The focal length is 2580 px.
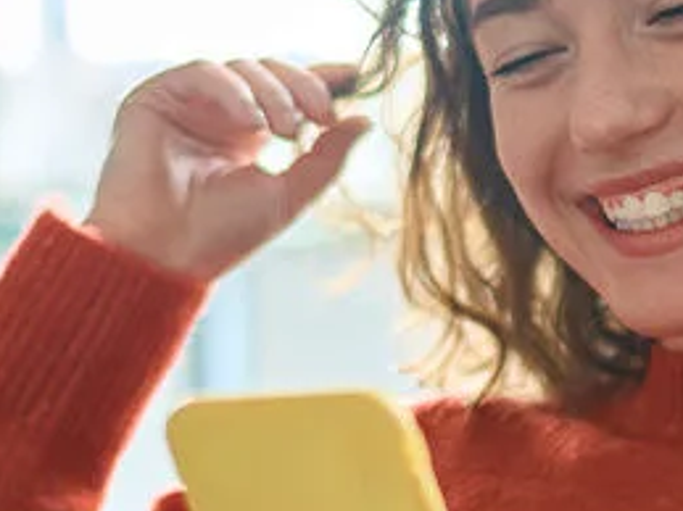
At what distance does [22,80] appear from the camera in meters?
4.91

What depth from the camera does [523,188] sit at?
1.20 metres

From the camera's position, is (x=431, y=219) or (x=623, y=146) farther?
(x=431, y=219)

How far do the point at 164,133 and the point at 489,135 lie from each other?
17 cm

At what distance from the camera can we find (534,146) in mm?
1176

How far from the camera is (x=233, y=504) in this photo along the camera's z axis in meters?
0.88

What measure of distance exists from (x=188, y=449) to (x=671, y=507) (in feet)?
1.09

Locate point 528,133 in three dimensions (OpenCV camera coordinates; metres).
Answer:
(0.09, -0.06, 1.18)

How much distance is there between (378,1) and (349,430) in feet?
1.97

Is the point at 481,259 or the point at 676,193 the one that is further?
the point at 481,259

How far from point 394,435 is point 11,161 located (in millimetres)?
4161

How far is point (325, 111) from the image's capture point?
1.33 m

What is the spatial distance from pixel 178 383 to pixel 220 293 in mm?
183

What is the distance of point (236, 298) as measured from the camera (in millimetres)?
3869

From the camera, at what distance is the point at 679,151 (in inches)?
45.2

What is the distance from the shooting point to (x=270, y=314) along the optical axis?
3.96 metres

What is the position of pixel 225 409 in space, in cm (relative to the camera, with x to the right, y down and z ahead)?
(-4, 5, 86)

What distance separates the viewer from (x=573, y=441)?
1218mm

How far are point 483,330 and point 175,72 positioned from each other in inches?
8.4

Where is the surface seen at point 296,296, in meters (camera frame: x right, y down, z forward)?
(-0.07, 0.06, 3.95)
